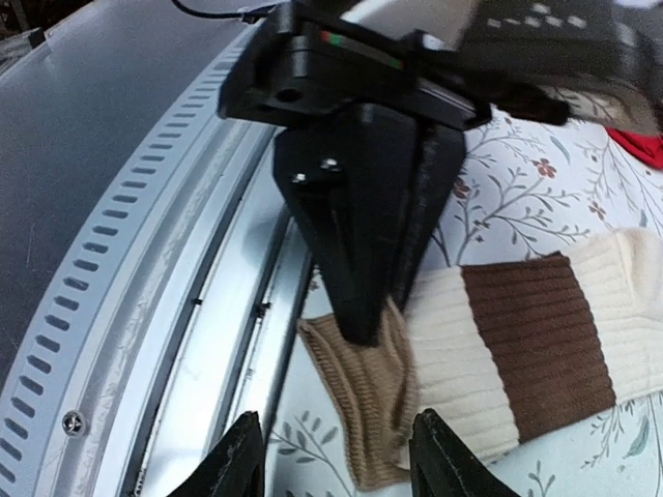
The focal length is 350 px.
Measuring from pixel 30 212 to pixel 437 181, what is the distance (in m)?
0.231

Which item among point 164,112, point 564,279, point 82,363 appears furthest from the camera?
point 164,112

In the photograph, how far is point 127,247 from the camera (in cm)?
15.4

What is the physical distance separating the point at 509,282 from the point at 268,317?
10.5cm

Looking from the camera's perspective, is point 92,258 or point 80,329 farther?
point 92,258

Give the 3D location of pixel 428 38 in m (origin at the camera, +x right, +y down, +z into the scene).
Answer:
(0.032, -0.069, 0.101)

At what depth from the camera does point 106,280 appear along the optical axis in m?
0.143

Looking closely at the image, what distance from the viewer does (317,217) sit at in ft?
0.447

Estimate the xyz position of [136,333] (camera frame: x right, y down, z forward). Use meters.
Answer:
(-0.084, 0.037, 0.131)

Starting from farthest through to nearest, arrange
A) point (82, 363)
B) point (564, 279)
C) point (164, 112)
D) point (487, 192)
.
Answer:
point (164, 112)
point (487, 192)
point (564, 279)
point (82, 363)

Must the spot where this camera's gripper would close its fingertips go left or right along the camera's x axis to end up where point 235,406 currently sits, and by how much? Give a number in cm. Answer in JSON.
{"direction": "left", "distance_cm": 3.8}

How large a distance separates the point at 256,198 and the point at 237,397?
9.8 centimetres

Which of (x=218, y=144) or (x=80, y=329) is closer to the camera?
(x=80, y=329)

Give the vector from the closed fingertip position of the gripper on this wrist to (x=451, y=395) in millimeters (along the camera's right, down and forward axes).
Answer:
(40, 0, 19)

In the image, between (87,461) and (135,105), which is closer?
(87,461)

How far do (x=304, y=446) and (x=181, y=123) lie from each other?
202 millimetres

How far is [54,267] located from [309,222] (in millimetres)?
139

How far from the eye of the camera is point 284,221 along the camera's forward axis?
0.169m

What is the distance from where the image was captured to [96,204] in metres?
0.169

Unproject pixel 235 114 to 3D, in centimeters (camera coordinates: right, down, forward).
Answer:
(-3.4, -4.6, 11.4)

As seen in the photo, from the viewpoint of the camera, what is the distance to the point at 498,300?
13.8 cm

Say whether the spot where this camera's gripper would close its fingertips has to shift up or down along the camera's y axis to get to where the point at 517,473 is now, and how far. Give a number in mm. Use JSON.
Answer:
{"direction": "down", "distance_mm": 36}

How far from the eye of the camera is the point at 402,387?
0.373 feet

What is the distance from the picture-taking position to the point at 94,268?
0.147 meters

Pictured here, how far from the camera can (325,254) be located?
13.2 centimetres

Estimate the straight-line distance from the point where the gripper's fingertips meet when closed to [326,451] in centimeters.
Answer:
2.8

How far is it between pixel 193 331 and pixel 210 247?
42mm
